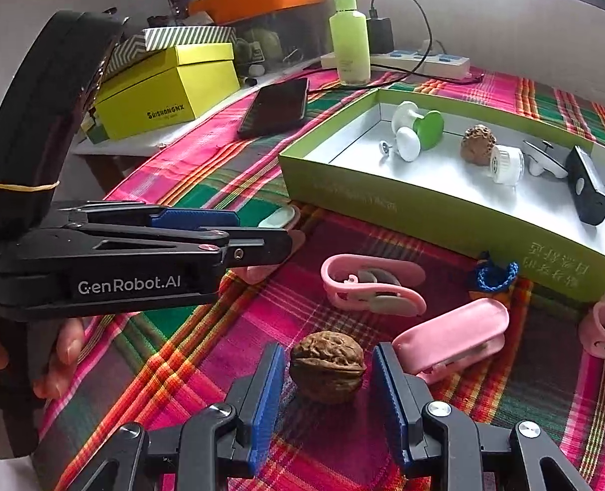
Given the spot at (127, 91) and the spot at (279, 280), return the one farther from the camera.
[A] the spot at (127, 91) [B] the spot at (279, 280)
A

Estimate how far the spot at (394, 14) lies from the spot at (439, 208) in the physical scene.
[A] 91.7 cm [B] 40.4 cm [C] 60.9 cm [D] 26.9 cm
C

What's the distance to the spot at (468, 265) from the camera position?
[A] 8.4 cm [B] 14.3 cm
B

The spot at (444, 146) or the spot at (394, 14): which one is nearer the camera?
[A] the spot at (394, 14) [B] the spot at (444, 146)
B

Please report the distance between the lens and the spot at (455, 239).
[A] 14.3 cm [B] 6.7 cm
A

